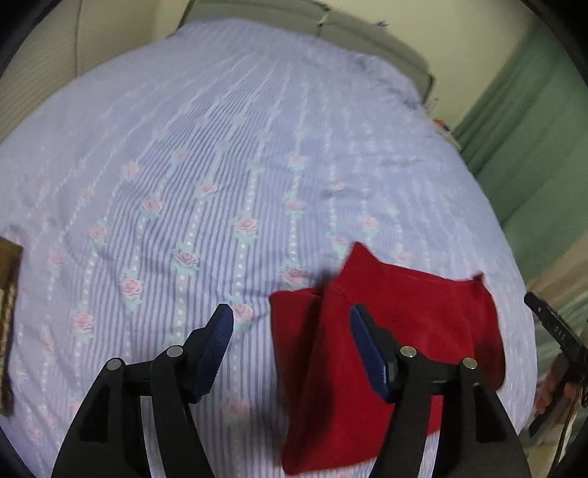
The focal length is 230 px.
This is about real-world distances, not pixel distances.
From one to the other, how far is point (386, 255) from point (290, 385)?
0.18 meters

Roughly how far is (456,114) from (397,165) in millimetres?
1988

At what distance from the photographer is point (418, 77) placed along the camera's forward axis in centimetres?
105.7

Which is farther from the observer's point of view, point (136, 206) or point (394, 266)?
point (394, 266)

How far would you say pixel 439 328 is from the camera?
209mm

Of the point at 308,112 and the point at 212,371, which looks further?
the point at 308,112

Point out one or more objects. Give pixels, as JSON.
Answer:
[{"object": "red garment", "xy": [397, 331]}]

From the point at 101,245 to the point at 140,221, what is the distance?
4.8cm

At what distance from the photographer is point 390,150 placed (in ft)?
1.34

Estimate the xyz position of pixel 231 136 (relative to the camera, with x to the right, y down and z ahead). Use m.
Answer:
(-0.081, -0.156, 0.276)

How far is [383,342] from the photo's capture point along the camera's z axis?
0.257 ft

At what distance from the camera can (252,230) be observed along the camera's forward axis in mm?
216

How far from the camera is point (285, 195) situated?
0.820 feet

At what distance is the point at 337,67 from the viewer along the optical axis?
2.421 feet

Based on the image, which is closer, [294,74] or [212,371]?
[212,371]

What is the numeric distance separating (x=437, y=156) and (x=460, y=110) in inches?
65.79

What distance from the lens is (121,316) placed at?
0.14m

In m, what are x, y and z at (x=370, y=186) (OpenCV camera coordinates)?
(0.120, -0.095, 0.314)
